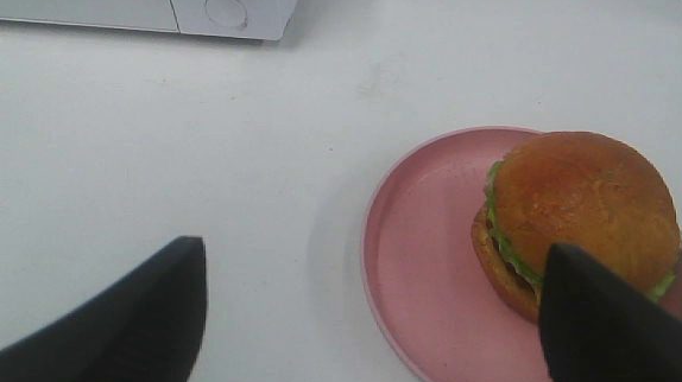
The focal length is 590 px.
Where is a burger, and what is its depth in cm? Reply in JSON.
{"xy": [583, 222], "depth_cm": 29.7}
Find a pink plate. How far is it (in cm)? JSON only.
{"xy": [417, 279], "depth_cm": 37.4}
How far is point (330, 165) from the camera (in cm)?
44.7
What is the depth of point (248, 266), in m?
0.388
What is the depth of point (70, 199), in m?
0.423
